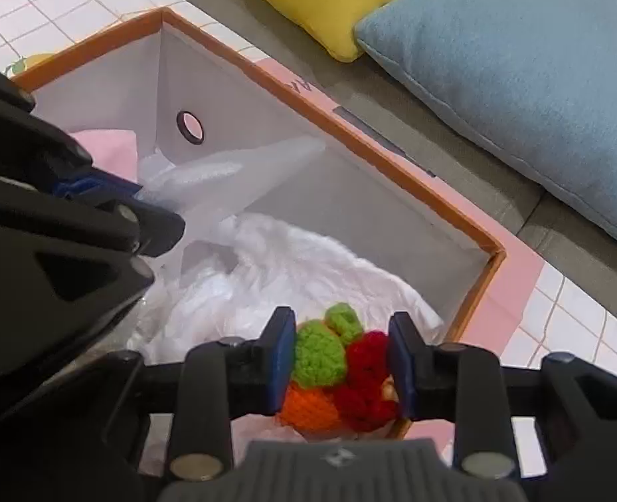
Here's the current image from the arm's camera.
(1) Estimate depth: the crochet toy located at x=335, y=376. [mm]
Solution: Approximately 154 mm.
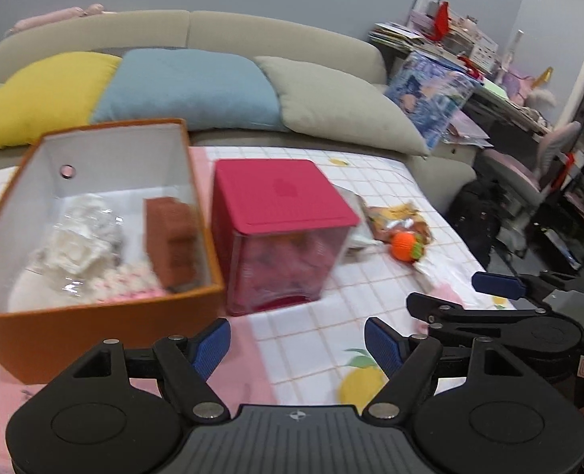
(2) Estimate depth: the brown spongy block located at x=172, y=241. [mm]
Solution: Approximately 229 mm.
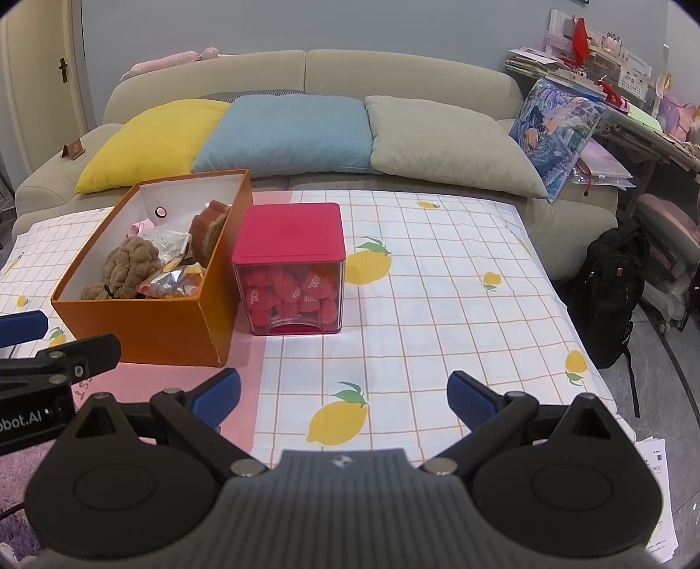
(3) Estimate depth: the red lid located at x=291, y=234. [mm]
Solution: Approximately 352 mm.
